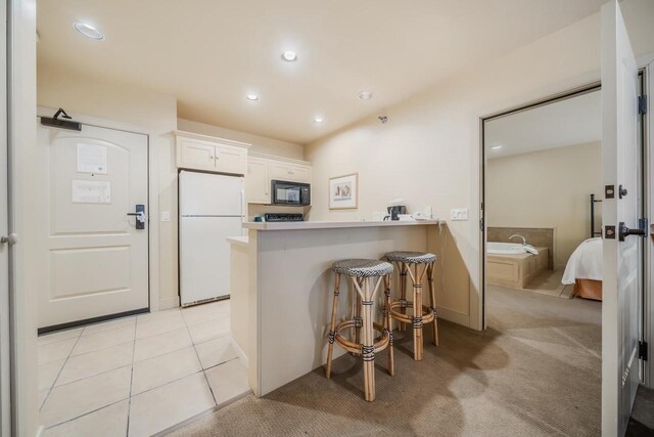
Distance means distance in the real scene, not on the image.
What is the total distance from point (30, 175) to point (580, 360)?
3369 millimetres

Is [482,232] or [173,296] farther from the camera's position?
[173,296]

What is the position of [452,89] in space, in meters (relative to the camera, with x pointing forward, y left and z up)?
(2.51, -1.29, 1.32)

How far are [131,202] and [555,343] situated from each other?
428cm

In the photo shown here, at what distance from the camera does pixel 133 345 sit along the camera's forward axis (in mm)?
2039

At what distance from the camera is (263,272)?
141 centimetres

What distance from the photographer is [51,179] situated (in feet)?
7.52

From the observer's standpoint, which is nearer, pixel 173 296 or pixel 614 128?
pixel 614 128

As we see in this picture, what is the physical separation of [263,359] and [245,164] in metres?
2.70

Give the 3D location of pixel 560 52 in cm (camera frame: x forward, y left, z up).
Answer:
(186, -178, 126)

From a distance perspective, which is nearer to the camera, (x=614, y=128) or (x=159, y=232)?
(x=614, y=128)

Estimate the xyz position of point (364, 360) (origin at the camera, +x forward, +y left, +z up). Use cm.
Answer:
(141, -22, -82)

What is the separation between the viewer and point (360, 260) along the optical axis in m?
1.73

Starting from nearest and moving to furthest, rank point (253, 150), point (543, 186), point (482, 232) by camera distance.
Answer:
1. point (482, 232)
2. point (253, 150)
3. point (543, 186)

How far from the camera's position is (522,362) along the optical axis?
5.78ft

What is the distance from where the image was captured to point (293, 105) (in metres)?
3.13

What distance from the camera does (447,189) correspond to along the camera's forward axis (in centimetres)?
253

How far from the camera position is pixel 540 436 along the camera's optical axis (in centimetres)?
116

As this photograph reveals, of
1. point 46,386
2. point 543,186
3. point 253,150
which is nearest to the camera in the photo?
point 46,386

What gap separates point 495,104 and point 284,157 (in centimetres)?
333

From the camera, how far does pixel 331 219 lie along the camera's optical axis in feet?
13.7

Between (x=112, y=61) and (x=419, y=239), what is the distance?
11.0ft

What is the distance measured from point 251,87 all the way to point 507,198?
5.88 meters
